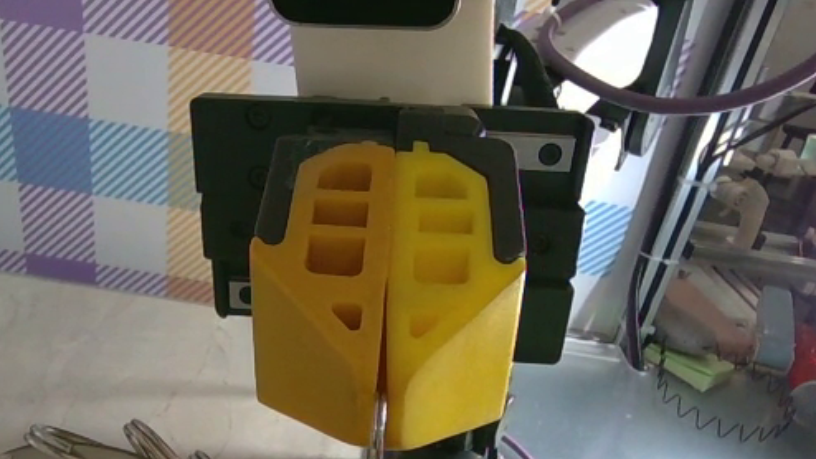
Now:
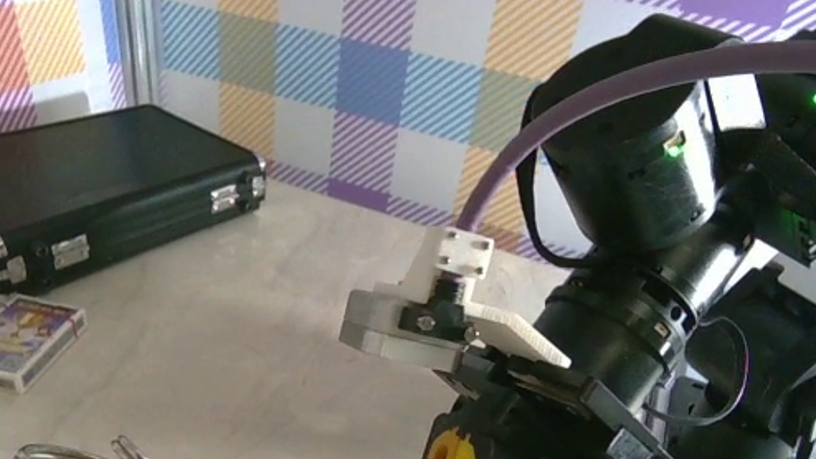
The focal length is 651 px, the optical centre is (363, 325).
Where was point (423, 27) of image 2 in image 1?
[98, 94]
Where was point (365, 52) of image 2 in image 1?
[41, 120]
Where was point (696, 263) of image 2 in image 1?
moved
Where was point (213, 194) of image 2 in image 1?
out of view
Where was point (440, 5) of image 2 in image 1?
[112, 72]
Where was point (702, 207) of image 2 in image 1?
hidden
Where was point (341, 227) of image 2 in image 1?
[41, 309]
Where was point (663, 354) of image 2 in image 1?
moved
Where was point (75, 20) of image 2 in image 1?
out of view
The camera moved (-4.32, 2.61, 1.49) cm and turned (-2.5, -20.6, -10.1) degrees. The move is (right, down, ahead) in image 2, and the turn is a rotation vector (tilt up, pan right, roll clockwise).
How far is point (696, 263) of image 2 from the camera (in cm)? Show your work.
Match in image 1: it moved, so can't triangulate
Depth ≈ 26.3 cm
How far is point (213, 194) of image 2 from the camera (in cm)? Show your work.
Match in image 1: out of view, so can't triangulate
Depth ≈ 65.5 cm
